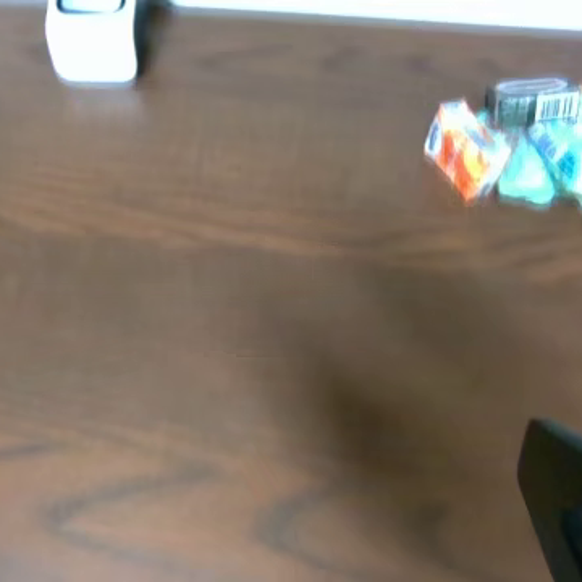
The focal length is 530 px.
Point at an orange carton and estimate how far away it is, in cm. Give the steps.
Pixel: (464, 147)
Edge pixels: (433, 123), (496, 179)
Apparent size = sqrt((496 - 433)**2 + (179 - 123)**2) = 84 px
Actual size ~ 7.2 cm
Depth = focal length * actual size / apparent size = 530 * 7.2 / 84 = 45.4 cm
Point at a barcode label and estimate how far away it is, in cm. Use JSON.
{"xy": [558, 104], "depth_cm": 42.1}
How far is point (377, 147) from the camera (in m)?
0.501
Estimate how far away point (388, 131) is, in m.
0.512
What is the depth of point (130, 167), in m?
0.494
